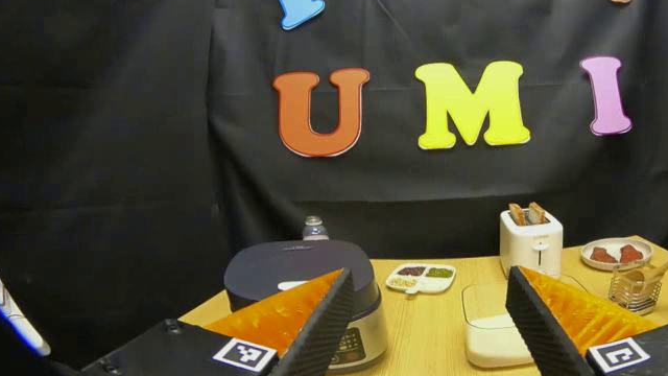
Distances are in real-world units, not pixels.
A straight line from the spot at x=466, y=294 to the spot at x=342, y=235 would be 48 centimetres long.
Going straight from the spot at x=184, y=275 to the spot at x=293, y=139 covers 64 centimetres.
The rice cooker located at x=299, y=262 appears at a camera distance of 49 centimetres.
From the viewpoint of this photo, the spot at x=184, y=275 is 98 centimetres away.
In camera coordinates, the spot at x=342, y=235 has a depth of 106 centimetres.
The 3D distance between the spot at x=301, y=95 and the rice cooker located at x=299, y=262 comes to 71 centimetres.
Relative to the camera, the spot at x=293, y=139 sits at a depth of 106 centimetres.
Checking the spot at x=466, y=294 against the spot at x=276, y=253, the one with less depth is the spot at x=276, y=253.
